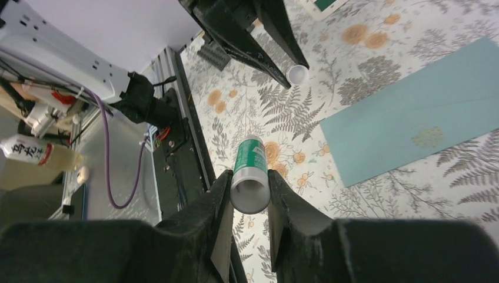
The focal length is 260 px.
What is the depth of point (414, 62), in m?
0.340
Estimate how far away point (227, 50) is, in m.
0.272
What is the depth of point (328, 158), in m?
0.362
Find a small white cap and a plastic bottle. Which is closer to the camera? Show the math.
Small white cap: at (296, 75), depth ≈ 24.4 cm
Plastic bottle: at (25, 148), depth ≈ 74.7 cm
Comparison: 24.4 < 74.7
Closer to the camera: small white cap
